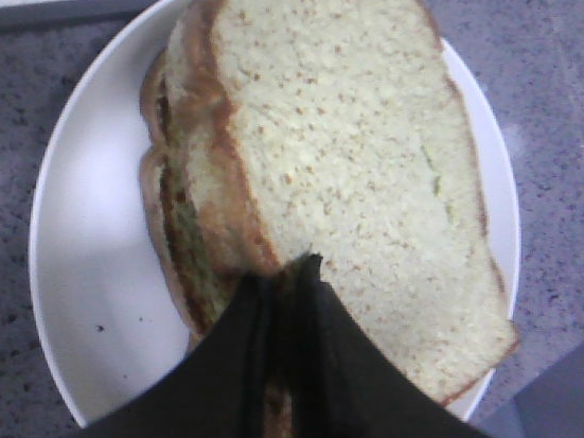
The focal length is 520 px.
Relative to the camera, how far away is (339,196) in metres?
0.144

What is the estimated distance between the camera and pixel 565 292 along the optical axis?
26.7 cm

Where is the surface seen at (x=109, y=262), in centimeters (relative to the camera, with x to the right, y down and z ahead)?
(-5.5, 1.3, 15.8)

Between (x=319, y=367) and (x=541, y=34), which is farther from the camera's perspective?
(x=541, y=34)

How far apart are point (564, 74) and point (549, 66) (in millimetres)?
12

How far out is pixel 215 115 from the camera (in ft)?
0.411

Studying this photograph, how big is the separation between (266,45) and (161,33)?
40 millimetres

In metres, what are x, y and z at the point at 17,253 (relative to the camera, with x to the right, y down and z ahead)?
(-0.079, 0.010, 0.150)

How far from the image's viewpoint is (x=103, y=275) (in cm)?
15.7

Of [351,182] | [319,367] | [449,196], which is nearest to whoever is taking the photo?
[319,367]

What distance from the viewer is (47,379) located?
0.503 feet

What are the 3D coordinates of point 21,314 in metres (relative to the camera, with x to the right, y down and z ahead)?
(-0.077, 0.027, 0.151)

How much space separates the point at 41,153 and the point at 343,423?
0.126 meters

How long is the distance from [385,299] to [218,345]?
75 mm

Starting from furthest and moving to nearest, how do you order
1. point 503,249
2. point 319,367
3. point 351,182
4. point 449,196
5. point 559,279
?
point 559,279 → point 503,249 → point 449,196 → point 351,182 → point 319,367

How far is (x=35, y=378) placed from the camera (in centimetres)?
15.2

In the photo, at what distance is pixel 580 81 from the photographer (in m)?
0.281

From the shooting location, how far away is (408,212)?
160mm

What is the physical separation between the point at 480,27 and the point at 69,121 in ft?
0.635

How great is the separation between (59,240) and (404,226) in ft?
0.327

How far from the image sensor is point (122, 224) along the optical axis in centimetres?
16.0

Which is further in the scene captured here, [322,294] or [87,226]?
[87,226]

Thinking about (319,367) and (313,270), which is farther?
(313,270)
